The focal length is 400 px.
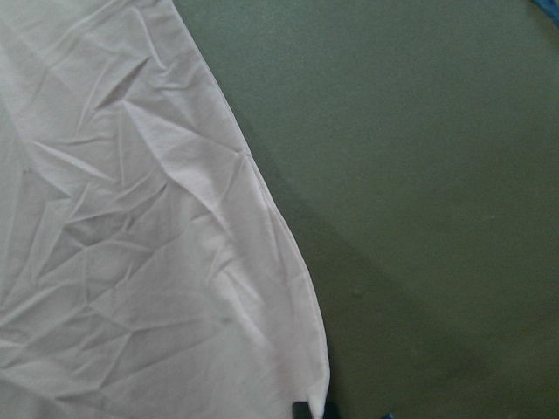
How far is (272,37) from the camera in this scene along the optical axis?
0.721 ft

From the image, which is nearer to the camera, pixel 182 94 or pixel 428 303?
pixel 428 303

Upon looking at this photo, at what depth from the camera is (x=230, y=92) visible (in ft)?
0.709

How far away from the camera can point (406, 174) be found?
0.658 ft

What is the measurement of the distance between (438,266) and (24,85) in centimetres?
24.2

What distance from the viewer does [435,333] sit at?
0.612 feet

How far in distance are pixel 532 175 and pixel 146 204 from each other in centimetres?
19.2

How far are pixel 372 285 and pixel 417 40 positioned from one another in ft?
0.426

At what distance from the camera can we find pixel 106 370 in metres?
0.195

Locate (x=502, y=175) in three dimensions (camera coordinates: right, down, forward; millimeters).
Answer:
(108, -16, 196)

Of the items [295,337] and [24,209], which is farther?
[24,209]

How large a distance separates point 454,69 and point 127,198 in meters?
0.182

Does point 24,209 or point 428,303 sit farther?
point 24,209

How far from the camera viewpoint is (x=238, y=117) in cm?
21.3

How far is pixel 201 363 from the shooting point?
19.2 centimetres

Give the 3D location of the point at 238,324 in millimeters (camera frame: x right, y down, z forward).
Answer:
(-20, 55, 190)

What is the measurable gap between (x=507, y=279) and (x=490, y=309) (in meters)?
0.016

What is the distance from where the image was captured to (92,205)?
21.0cm

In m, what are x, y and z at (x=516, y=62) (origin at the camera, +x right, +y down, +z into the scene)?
(0.120, -0.074, 0.205)

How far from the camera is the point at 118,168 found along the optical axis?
0.697ft

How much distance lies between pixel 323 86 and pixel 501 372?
161 mm
